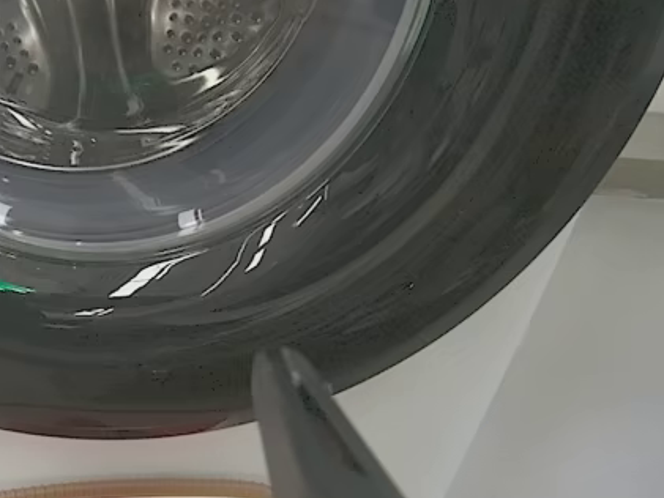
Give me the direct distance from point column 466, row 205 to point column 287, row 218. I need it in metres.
0.094m

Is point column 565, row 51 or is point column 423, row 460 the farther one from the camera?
point column 423, row 460

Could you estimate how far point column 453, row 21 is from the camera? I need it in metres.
0.406m

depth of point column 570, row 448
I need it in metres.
0.905m

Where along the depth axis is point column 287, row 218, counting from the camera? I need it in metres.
0.439m

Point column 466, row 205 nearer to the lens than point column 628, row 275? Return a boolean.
true

